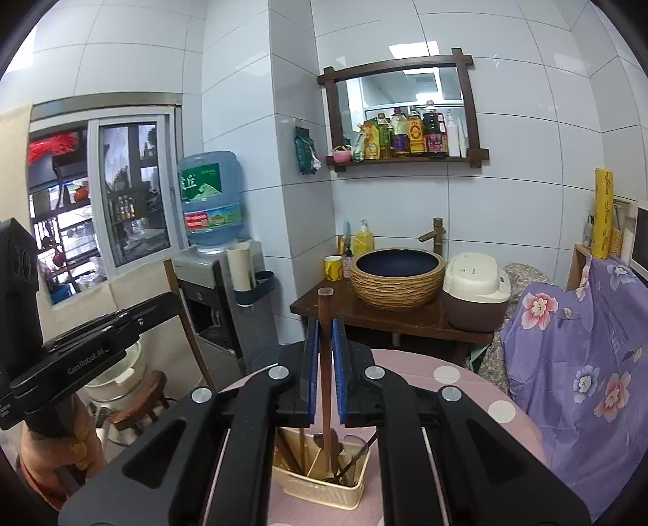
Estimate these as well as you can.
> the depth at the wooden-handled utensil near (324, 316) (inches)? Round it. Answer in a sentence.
The distance between the lens and the wooden-handled utensil near (324, 316) is 5 in.
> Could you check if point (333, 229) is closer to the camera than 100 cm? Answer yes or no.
no
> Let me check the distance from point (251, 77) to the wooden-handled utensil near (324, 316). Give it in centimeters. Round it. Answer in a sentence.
A straight line from point (251, 77) to the wooden-handled utensil near (324, 316) would be 112 cm long.
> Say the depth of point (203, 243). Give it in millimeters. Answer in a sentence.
Point (203, 243) has a depth from the camera of 945 mm.
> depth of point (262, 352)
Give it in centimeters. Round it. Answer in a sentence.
The distance from the camera to point (262, 352) is 113 cm.
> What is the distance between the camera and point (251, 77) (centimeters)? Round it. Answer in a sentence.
In this image, the depth of point (251, 77) is roughly 82 cm.
